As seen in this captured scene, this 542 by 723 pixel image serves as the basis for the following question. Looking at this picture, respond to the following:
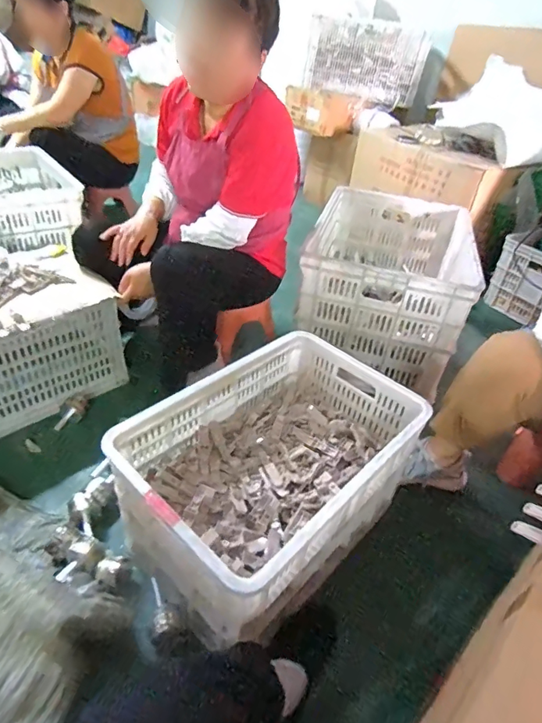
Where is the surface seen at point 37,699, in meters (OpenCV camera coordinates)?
(-0.338, 0.488, 0.641)

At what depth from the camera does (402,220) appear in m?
1.798

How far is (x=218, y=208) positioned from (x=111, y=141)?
1318mm

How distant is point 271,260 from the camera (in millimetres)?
1319

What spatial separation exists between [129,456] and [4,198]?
3.423 ft

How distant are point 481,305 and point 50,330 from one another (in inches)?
73.05

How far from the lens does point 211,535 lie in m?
0.774

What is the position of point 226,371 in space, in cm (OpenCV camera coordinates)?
(-9.2, 2.0, 91.8)

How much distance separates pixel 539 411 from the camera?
84.5cm

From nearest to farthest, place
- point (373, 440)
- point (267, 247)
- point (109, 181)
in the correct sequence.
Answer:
point (373, 440)
point (267, 247)
point (109, 181)

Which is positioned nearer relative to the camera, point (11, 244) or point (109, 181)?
point (11, 244)

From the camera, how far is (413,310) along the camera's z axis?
1.211 m

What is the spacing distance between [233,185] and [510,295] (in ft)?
4.636

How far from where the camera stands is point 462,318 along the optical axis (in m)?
1.194

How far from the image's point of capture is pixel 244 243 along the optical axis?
117.4 centimetres

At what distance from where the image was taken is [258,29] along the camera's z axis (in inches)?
36.98

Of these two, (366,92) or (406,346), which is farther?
(366,92)

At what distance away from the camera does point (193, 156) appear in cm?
112.9

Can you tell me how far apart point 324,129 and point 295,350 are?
1.953 m

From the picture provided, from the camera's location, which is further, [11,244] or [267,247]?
[11,244]

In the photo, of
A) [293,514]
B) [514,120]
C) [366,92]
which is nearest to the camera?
[293,514]

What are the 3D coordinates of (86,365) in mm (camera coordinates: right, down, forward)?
(-491, 12, 1178)

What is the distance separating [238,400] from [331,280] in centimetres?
44.9
